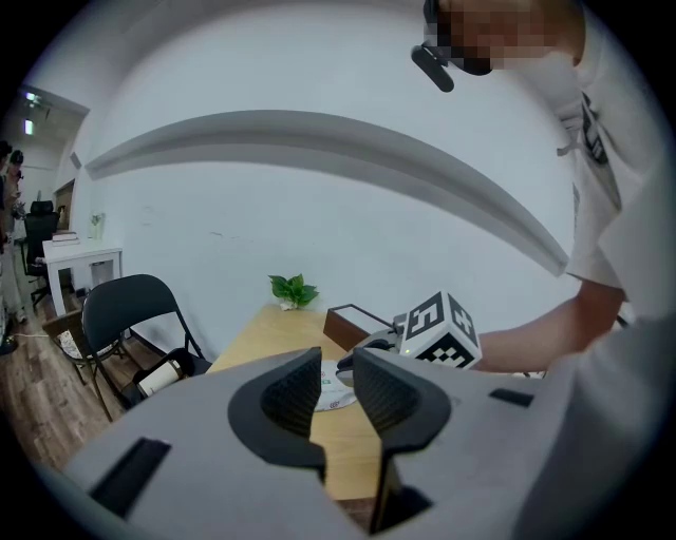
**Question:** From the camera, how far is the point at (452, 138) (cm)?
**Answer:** 44.6

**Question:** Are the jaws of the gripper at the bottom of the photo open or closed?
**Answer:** The gripper is open, with a gap between its two jaws.

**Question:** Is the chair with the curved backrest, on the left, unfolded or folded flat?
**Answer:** The chair is unfolded.

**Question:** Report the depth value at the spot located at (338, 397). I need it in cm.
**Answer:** 26.7

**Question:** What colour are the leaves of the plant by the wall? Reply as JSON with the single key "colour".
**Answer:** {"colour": "green"}

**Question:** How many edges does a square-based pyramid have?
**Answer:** Eight edges

